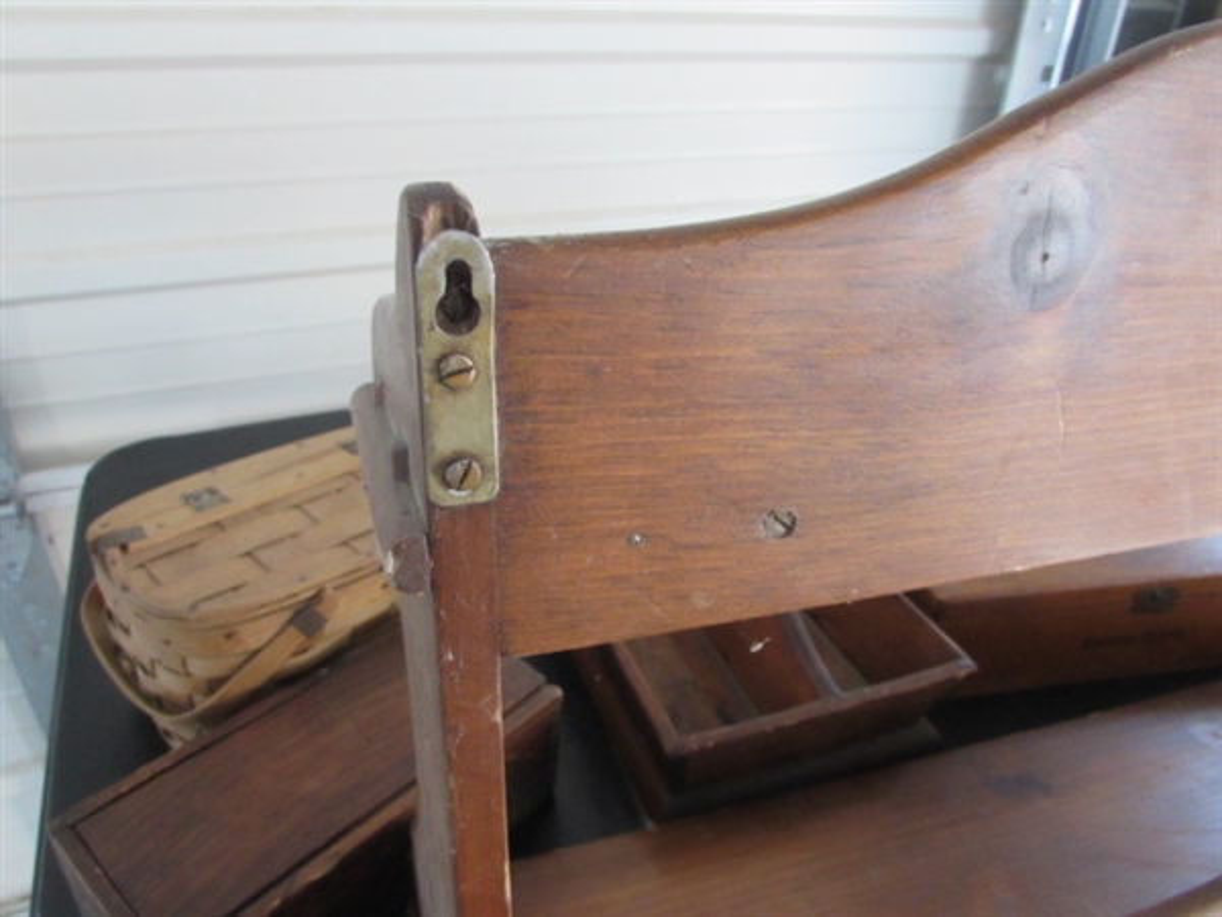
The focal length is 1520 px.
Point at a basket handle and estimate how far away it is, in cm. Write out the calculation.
Pixel: (233, 685)
Edge pixels: (106, 673), (320, 632)
Apparent span = √((320 − 106)² + (673 − 632)²) = 218 px
True span ≈ 15.7 cm
Distance = focal length × true span / apparent span = 1520 × 15.7 / 218 = 109.5 cm
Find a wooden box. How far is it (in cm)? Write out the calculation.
Pixel: (772, 699)
Edge pixels: (609, 728), (972, 667)
Apparent span = √((972 − 609)² + (728 − 667)²) = 368 px
True span ≈ 26.7 cm
Distance = focal length × true span / apparent span = 1520 × 26.7 / 368 = 110.3 cm
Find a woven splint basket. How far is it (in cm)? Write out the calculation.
Pixel: (233, 579)
Edge pixels: (106, 669), (363, 490)
Apparent span = √((363 − 106)² + (669 − 490)²) = 313 px
True span ≈ 23.4 cm
Distance = focal length × true span / apparent span = 1520 × 23.4 / 313 = 113.6 cm
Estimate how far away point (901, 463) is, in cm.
71.6
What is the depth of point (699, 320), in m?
0.67
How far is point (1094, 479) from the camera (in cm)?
74.8
